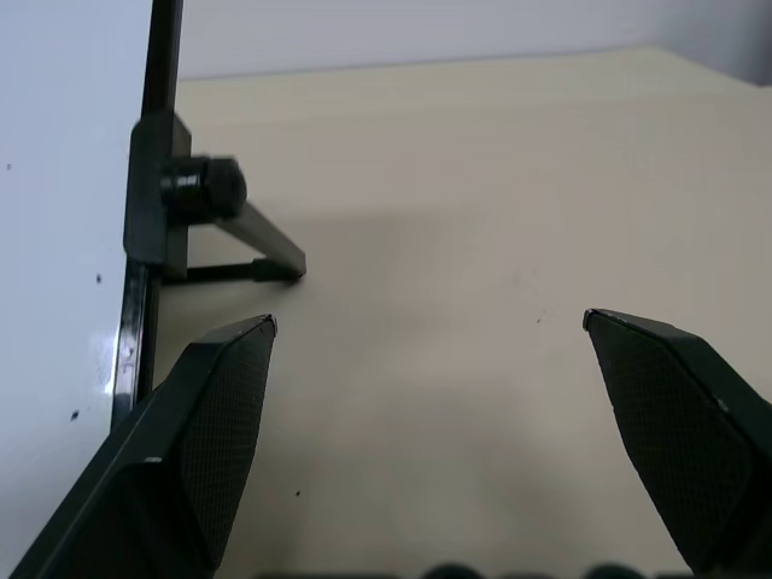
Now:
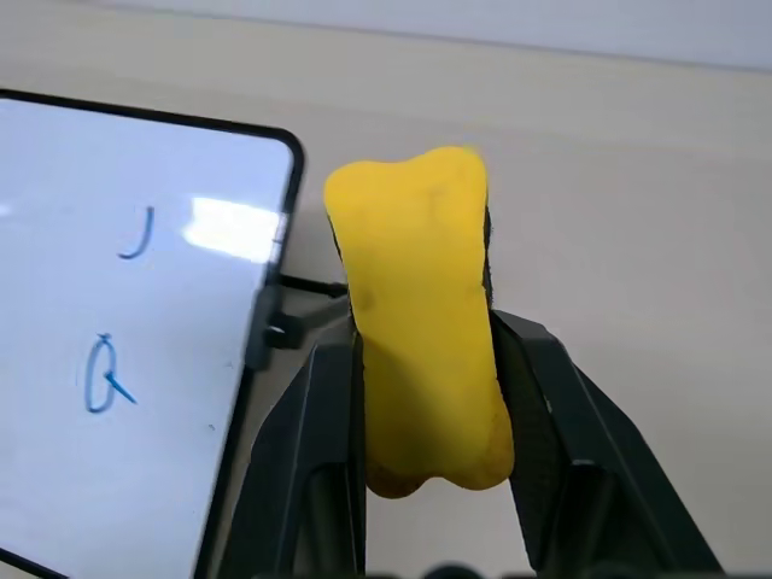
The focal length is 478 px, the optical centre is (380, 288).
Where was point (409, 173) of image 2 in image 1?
moved
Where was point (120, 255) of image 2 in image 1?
out of view
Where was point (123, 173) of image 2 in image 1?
out of view
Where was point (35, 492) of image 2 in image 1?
out of view
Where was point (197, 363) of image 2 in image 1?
[50, 312]
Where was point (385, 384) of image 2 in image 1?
moved
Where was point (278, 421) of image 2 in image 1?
on the gripper
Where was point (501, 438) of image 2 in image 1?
moved
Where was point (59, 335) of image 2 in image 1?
out of view
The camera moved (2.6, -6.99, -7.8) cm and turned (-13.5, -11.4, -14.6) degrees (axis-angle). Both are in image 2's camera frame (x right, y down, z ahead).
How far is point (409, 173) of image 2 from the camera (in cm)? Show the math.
Same point in image 1: it moved, so can't triangulate
Depth by eye ≈ 9.6 cm
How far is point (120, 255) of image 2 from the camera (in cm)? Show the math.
Same point in image 1: out of view, so can't triangulate
Depth by eye ≈ 20.8 cm
